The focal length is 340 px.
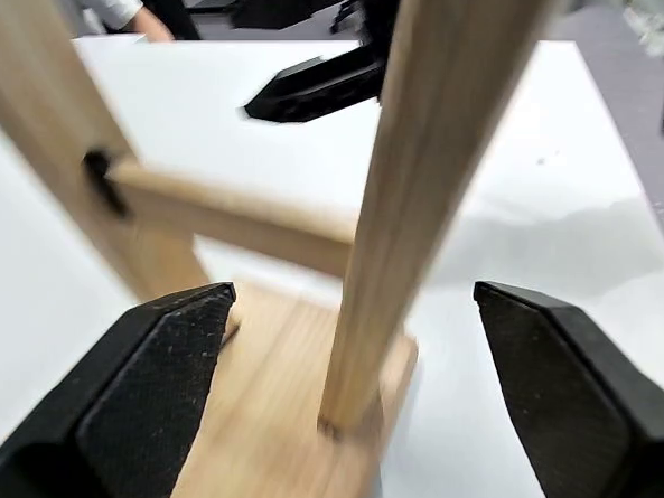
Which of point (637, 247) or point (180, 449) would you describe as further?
point (637, 247)

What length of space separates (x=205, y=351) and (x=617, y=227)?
0.322m

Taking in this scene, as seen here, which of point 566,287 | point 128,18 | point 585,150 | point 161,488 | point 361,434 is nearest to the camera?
point 161,488

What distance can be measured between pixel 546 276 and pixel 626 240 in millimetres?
79

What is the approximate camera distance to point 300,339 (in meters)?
0.211

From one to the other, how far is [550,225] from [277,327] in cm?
23.4

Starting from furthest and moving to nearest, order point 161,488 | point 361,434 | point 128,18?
1. point 128,18
2. point 361,434
3. point 161,488

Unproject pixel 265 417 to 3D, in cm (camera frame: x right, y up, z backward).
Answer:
(-3.6, -9.3, -18.2)

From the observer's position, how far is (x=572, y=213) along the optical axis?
0.926 ft

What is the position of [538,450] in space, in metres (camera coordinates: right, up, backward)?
(0.042, -0.041, -0.065)

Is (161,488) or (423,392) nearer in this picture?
(161,488)

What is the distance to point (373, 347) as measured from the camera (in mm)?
112

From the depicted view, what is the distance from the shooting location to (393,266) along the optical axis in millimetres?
82

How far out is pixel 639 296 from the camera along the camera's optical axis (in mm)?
226

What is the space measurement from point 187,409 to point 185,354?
13mm

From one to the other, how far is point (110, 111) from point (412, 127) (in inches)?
5.35

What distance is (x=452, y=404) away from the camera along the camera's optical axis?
190 mm

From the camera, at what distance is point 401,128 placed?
0.064 metres

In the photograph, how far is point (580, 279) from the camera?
0.239m

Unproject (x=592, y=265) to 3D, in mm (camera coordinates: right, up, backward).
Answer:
(194, -13, -246)

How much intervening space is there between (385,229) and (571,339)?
0.135ft

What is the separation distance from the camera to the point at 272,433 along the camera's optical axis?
0.580ft

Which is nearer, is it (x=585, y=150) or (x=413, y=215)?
(x=413, y=215)
